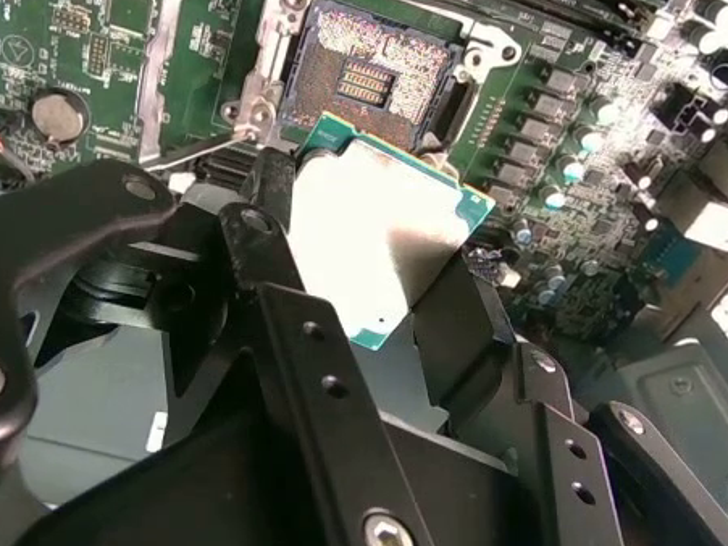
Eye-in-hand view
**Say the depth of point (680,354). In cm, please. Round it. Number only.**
27

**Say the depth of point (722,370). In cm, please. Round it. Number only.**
26

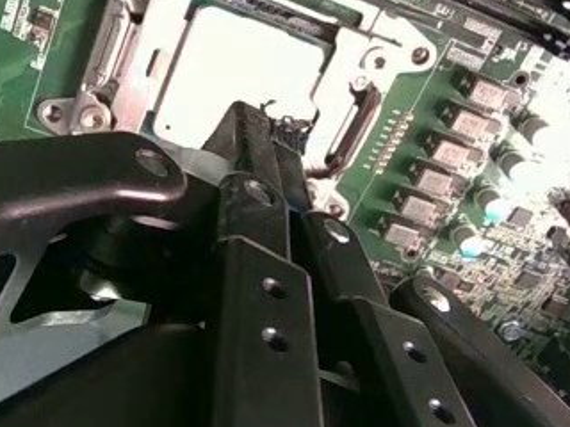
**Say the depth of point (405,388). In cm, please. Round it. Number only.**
9

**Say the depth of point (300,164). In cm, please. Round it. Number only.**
15

